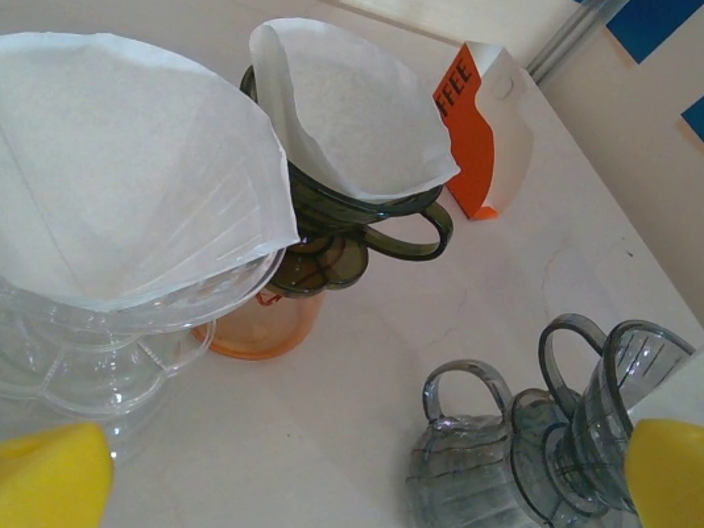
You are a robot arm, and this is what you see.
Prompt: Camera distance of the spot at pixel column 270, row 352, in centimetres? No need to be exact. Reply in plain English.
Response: The spot at pixel column 270, row 352 lies at roughly 34 centimetres from the camera.

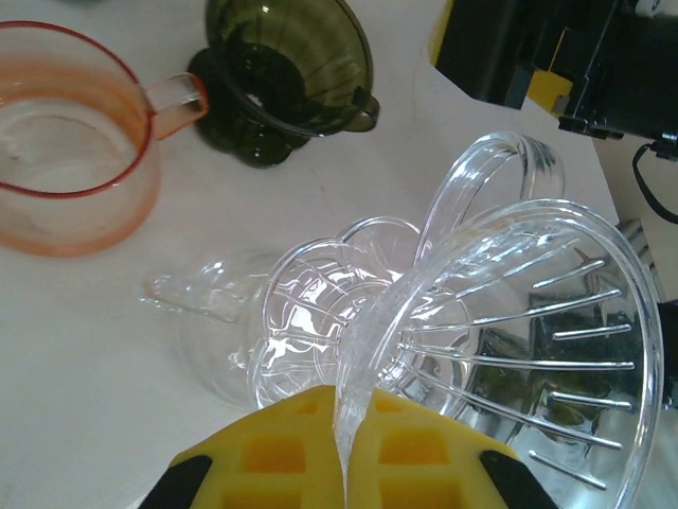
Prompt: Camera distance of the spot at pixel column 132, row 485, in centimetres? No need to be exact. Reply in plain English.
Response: The spot at pixel column 132, row 485 lies at roughly 24 centimetres from the camera.

